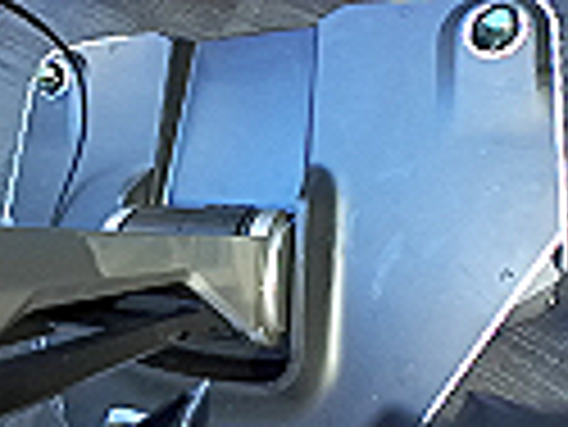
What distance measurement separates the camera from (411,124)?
0.415 meters

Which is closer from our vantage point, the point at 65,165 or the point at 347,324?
the point at 347,324

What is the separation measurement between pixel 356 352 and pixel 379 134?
22.1 cm

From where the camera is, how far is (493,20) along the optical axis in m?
0.400

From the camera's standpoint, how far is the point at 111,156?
501 millimetres

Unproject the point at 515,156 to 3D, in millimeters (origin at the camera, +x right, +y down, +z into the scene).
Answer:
(221, -54, 388)

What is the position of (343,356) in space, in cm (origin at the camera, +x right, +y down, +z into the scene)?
(5.6, 13.6, 37.9)

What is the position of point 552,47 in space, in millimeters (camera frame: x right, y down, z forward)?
(255, -158, 388)

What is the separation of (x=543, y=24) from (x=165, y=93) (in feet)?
1.359

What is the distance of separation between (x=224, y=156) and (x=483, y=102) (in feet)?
0.944

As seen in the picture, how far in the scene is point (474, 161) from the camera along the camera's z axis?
0.395 meters

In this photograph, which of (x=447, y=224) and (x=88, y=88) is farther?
(x=88, y=88)

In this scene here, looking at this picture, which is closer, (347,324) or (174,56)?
(347,324)

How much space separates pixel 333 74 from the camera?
44.6cm

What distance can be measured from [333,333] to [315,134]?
8.28 inches

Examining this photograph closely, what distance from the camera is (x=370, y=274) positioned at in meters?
0.392

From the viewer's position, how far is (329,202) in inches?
16.32

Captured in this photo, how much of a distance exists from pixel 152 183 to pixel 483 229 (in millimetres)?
369

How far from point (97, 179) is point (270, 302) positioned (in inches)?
11.33

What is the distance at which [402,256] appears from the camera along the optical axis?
391mm

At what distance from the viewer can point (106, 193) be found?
48.4cm
